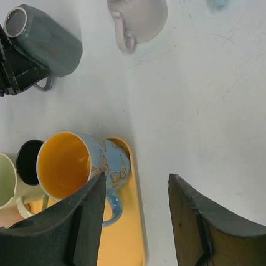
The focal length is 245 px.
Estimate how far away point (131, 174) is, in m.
0.382
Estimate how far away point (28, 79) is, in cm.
38.1
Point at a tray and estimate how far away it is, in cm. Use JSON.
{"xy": [133, 180], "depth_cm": 37.1}
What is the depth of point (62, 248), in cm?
6.6
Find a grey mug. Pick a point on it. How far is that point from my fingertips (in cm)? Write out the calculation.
Where the fingertips would meet: pixel (136, 178), depth: about 14.9 cm
Grey mug: pixel (45, 40), depth: about 37.4 cm
Ahead = object depth - fingertip depth = 37.4 - 14.9 = 22.5 cm
Right of the fingertips: about -14.3 cm
Down from the fingertips: about -18.8 cm
Distance = sqrt(ahead^2 + right^2 + down^2) = sqrt(22.5^2 + (-14.3)^2 + (-18.8)^2) = 32.6 cm
